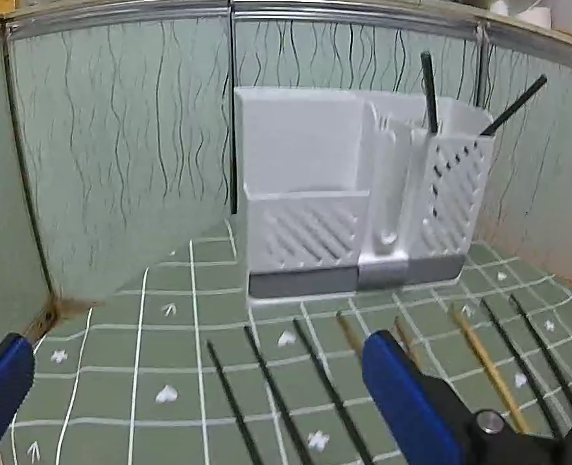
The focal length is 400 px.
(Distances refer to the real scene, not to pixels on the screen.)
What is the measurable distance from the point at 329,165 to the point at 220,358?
180mm

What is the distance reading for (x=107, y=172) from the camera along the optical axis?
0.714 meters

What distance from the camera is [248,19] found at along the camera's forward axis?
59.5 cm

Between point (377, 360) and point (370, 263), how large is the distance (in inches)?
10.48

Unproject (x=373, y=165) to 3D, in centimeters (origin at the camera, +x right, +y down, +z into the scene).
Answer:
(7.5, -5.5, 32.7)

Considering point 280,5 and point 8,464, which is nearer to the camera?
point 8,464

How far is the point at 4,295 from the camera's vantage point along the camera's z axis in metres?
0.665

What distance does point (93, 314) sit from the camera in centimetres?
32.1

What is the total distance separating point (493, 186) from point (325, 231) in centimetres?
54.7

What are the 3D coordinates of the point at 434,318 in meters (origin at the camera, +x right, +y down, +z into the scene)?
(0.147, 0.081, 0.363)

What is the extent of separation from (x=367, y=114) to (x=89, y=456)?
12.75 inches

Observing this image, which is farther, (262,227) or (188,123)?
(188,123)

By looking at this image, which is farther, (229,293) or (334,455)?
(229,293)

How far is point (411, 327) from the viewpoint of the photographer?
351 millimetres

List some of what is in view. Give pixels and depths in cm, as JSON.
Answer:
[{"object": "green checked mat", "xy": [131, 447], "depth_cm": 21.5}]

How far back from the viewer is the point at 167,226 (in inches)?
30.37

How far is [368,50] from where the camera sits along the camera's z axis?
0.621m

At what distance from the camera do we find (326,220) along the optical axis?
1.095ft
